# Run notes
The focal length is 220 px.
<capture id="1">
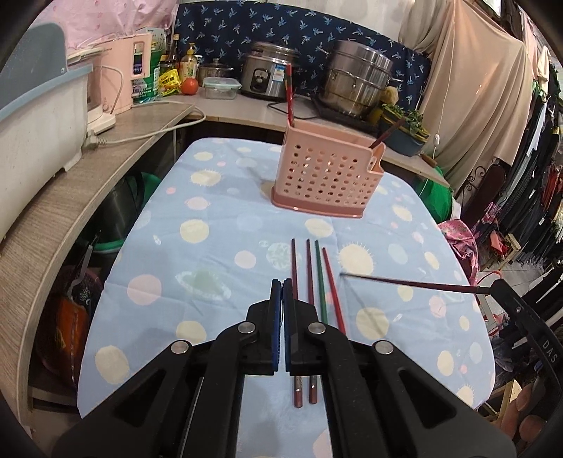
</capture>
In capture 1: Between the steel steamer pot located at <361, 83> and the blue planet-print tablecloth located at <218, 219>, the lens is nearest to the blue planet-print tablecloth.
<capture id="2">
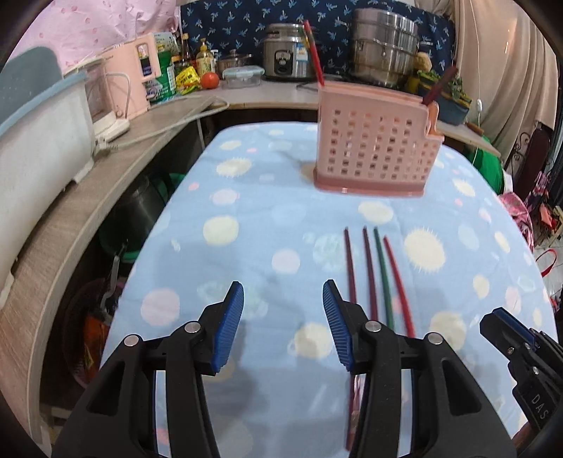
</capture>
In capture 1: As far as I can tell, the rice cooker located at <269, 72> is 28in from the camera.
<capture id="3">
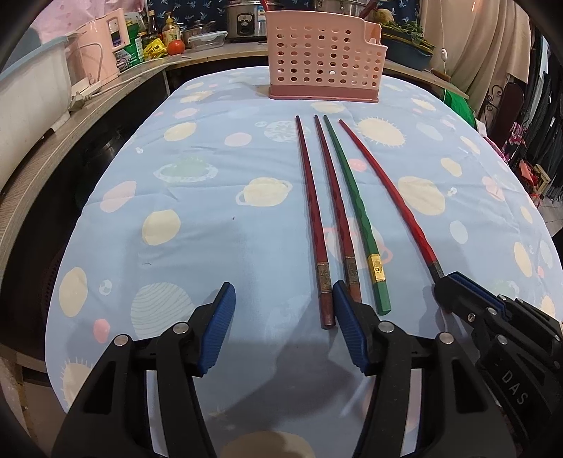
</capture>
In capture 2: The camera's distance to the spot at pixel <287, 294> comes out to 8in.
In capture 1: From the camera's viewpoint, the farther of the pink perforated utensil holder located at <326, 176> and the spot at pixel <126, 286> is the pink perforated utensil holder located at <326, 176>.
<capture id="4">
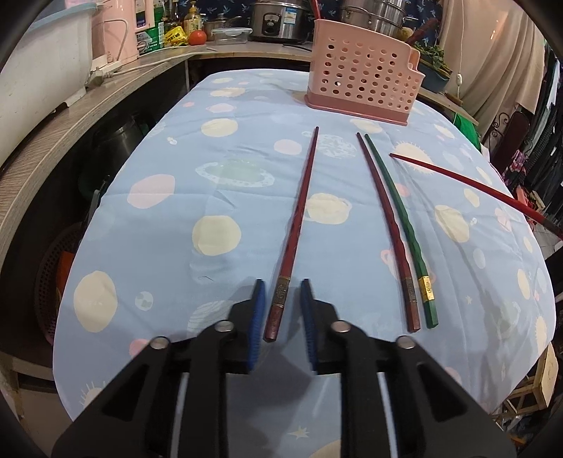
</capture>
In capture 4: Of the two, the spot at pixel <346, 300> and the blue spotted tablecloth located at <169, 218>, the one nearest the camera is the spot at pixel <346, 300>.
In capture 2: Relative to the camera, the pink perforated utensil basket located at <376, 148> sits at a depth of 10in.
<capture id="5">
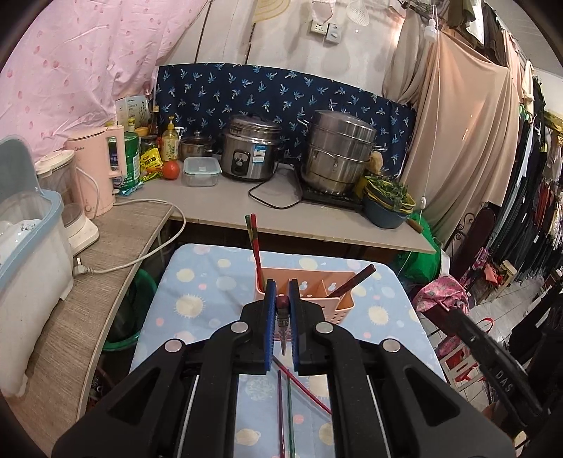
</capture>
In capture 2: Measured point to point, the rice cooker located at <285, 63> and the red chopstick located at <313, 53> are 23in apart.
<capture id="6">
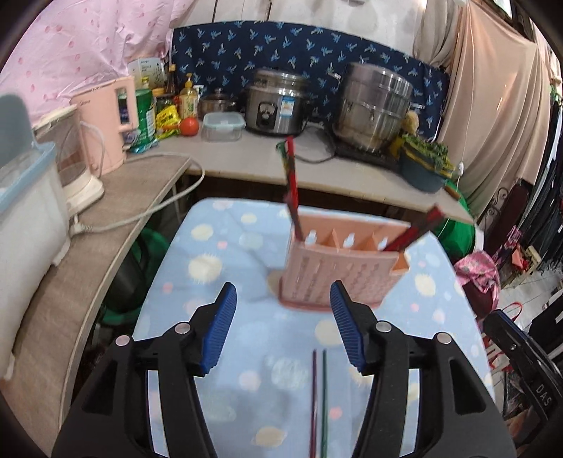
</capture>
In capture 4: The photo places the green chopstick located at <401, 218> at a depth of 7in.
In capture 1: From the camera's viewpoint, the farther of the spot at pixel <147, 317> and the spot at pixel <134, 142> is the spot at pixel <134, 142>.
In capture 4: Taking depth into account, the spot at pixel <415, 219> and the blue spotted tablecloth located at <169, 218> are 8in apart.
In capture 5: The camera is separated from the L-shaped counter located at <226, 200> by 29in.
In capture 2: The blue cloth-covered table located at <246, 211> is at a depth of 11in.
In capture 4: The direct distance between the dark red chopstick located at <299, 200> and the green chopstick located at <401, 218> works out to 4in.
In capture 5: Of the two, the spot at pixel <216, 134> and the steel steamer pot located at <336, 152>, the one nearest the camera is the steel steamer pot located at <336, 152>.
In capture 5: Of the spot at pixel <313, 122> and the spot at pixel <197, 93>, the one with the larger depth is the spot at pixel <197, 93>.
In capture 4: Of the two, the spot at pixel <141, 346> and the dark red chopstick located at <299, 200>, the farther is the dark red chopstick located at <299, 200>.
